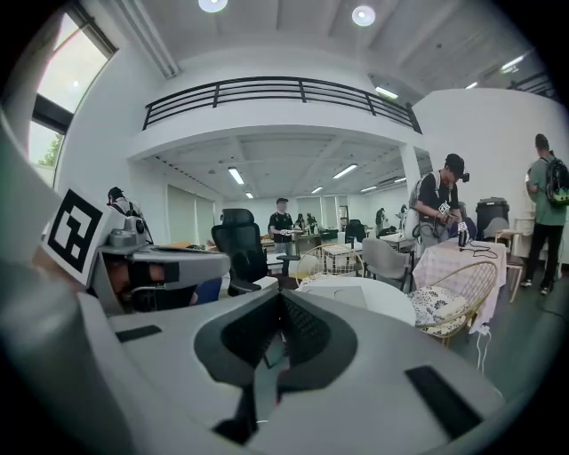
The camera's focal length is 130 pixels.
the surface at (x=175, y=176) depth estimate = 288.5 cm.
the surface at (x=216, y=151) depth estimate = 250.1 cm.
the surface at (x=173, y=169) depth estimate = 275.9 cm.
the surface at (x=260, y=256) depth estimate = 127.7 cm.
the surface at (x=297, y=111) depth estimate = 166.3 cm.
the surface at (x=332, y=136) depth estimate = 231.4 cm.
